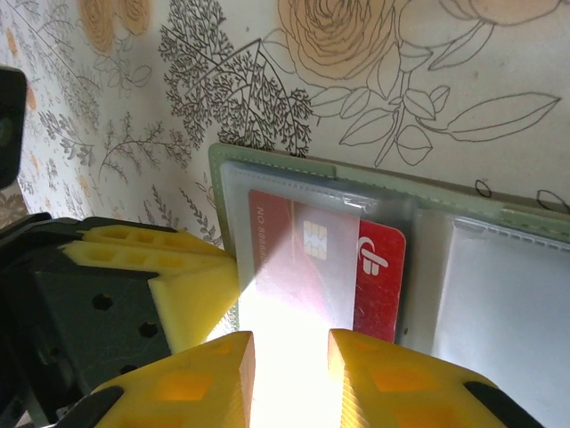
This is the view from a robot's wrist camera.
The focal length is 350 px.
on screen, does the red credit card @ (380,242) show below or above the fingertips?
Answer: above
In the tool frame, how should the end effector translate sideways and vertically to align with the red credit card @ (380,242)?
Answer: right: 0.023 metres / up: 0.027 metres
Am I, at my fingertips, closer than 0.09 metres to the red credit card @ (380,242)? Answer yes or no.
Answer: yes
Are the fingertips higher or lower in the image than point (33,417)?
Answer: higher
